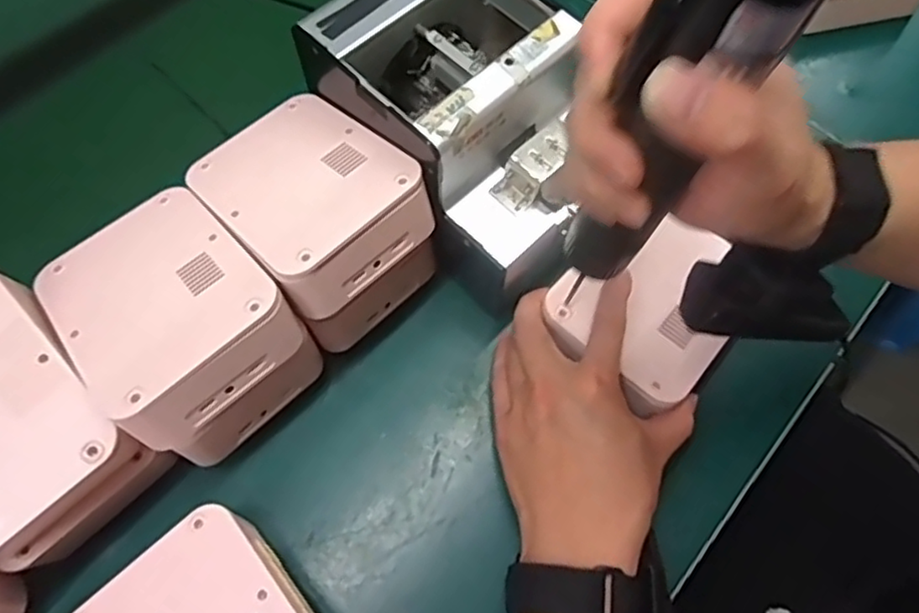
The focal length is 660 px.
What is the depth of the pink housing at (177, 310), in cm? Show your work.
Endpoints: (102, 228), (245, 442)
Actual size: about 13.9 cm
Apparent size = sqrt((245 - 102)^2 + (442 - 228)^2) = 257 px
Depth = focal length * actual size / apparent size = 660 * 13.9 / 257 = 35.7 cm
